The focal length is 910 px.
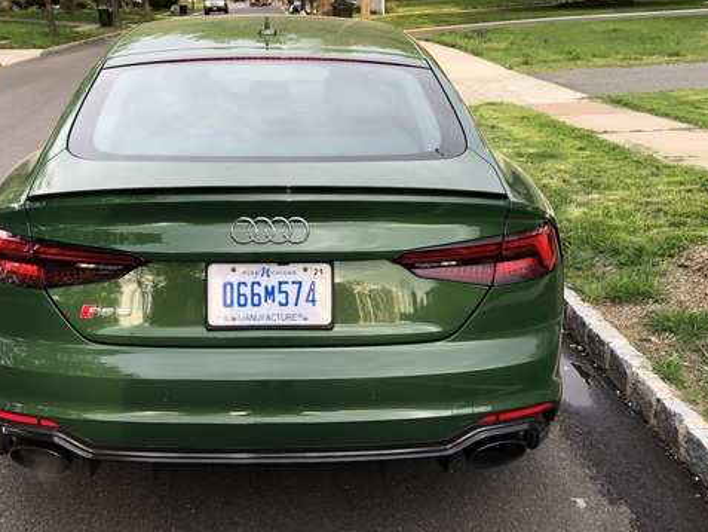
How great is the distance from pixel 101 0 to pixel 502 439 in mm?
51853

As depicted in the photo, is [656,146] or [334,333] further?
[656,146]

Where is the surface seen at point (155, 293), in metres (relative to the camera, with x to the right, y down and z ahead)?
(-0.56, 0.08, 2.53)

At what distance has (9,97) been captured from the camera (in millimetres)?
15310

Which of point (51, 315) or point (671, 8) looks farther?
point (671, 8)

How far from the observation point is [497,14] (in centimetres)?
3563

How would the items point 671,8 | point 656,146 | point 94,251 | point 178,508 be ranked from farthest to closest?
point 671,8 > point 656,146 > point 178,508 > point 94,251

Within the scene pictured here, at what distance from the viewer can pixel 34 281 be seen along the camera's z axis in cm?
257

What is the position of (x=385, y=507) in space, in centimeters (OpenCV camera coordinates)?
(10, 82, 315)

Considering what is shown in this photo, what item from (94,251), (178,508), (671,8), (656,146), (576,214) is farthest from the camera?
(671,8)

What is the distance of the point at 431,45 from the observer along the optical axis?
23884mm

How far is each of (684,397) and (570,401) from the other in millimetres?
466

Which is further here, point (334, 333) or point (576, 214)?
point (576, 214)

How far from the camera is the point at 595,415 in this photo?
3876 mm

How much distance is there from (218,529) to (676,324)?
251 centimetres

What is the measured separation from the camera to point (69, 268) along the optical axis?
255 cm

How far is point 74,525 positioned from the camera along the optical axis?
9.75ft

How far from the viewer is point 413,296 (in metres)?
2.61

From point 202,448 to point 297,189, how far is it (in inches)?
30.6

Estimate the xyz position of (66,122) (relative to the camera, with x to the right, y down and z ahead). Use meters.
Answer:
(-1.02, -0.51, 3.17)

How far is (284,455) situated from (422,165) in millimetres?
969

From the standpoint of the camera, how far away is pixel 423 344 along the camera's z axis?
263cm

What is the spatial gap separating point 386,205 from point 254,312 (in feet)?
1.57
